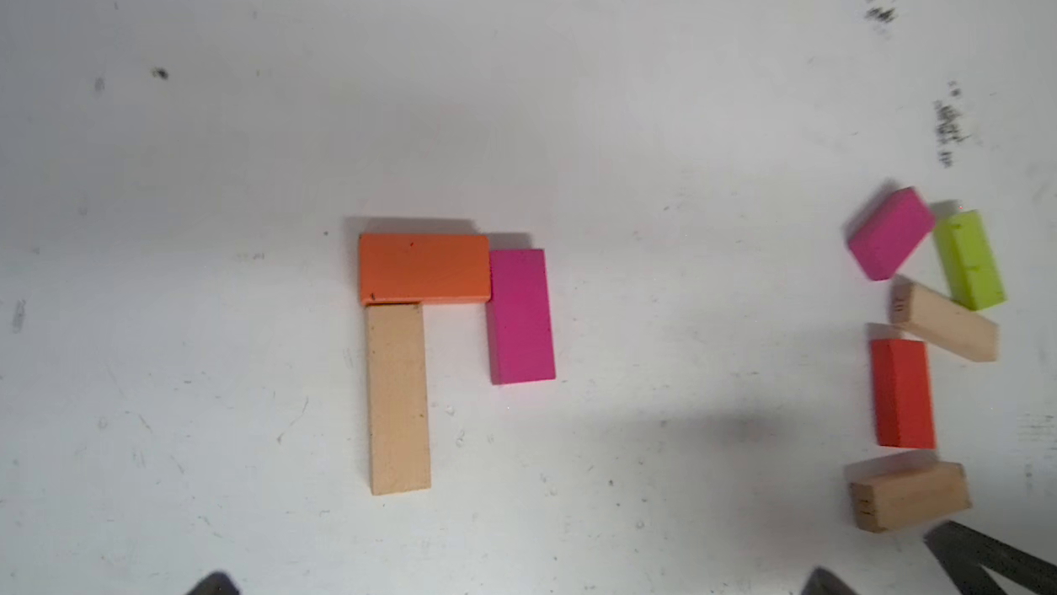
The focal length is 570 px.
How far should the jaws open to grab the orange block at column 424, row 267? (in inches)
I'd put it at 1.2in.
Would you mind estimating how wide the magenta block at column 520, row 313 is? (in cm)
Probably around 3.1cm.
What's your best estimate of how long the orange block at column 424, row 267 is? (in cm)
It measures roughly 6.0cm.
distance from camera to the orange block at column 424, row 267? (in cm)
Roughly 25.9cm.
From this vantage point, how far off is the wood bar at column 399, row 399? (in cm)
Approximately 24.6cm.
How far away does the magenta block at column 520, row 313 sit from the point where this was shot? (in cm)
Roughly 27.0cm from the viewpoint.
